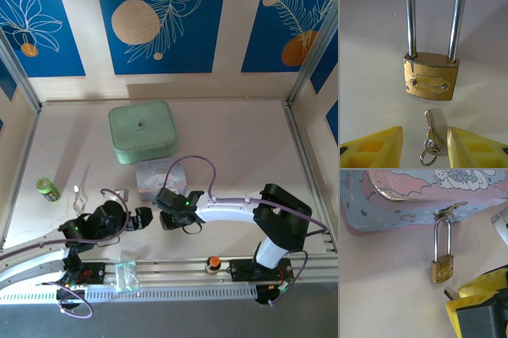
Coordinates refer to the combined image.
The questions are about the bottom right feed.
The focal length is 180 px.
* **planar fingertip move to the pastel box at [418, 190] (cm; positive means right and up):** (0.1, 5.9)
* **the padlock at [442, 269] depth along approach from the jaw tips (cm):** 10.1
* **forward end effector travel left to the pastel box at [418, 190] (cm):** 6.3
* **the padlock at [442, 269] lateral displacement from the gripper axis (cm; count right as positive):** 2.8
